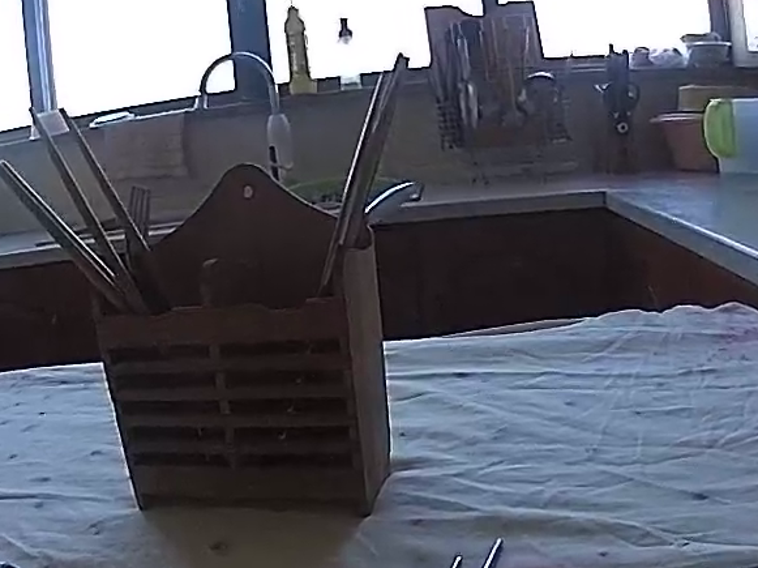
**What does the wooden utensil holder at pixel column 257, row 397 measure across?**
15.5 centimetres

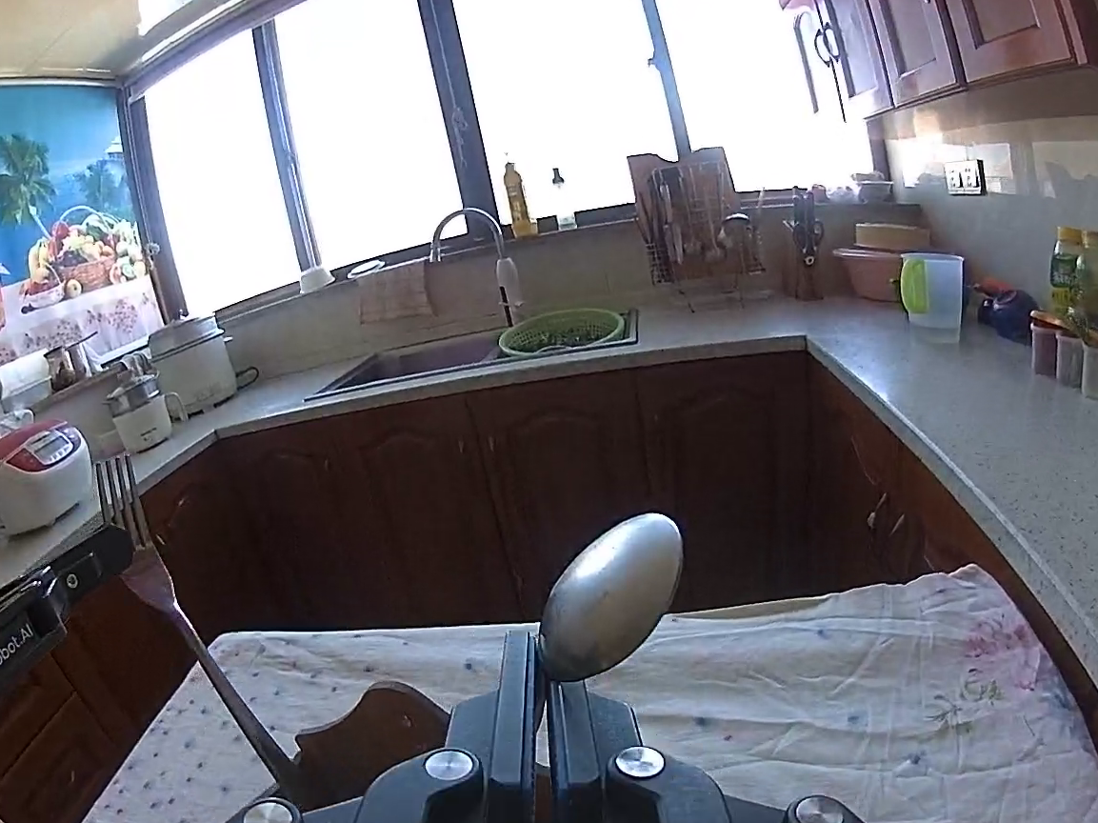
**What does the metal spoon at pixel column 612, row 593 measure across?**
2.0 centimetres

